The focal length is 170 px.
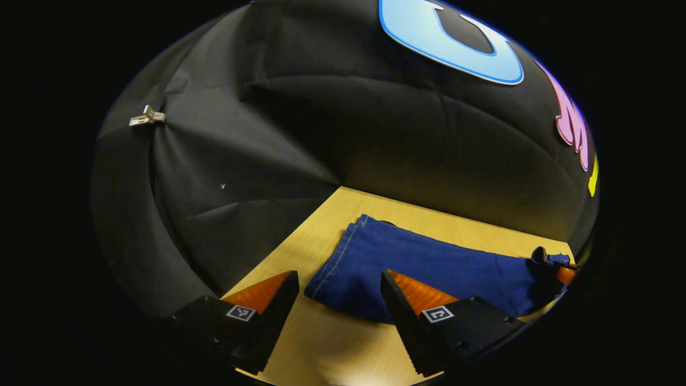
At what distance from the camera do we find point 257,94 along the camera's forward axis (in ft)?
1.000

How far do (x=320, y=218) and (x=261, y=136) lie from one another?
262 mm

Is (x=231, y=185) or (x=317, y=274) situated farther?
(x=231, y=185)

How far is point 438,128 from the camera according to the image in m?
0.253

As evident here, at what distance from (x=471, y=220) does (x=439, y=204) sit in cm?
12.7

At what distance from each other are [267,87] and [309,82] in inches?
4.46

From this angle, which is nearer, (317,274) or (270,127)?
(317,274)

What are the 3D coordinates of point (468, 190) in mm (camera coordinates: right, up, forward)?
(287, 15, 316)

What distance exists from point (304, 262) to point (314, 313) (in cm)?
9.1

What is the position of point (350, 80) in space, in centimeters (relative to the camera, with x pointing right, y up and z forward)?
(1.4, 24.1, 24.6)

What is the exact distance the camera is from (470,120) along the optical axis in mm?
213

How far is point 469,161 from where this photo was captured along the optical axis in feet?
0.884

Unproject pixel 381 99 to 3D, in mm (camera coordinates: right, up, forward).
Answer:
(70, 195, 256)

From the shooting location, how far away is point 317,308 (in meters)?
0.162

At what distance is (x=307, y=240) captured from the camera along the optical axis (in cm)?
27.8

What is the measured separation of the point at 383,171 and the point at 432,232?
0.189m

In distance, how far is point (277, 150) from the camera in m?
0.380

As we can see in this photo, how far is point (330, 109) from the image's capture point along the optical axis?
30.0 centimetres

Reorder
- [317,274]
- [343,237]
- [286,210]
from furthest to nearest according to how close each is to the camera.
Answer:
[286,210] → [343,237] → [317,274]

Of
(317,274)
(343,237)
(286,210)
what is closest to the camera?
(317,274)

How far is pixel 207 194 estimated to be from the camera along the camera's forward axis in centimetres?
35.3

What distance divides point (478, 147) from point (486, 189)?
0.408ft

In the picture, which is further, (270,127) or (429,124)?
(270,127)
